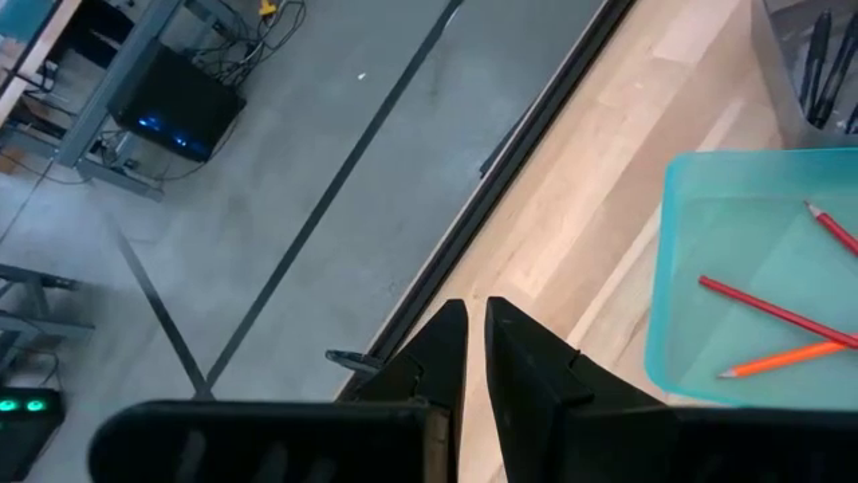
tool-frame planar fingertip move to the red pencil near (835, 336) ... right: 28.5 cm, then down: 11.4 cm
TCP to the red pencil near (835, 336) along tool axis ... 17.9 cm
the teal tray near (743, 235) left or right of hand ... right
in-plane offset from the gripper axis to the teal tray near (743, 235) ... right: 25.5 cm, then down: 6.2 cm
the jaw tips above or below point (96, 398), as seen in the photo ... above
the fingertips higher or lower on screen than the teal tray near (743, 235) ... lower
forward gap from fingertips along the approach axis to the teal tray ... 25.4 cm
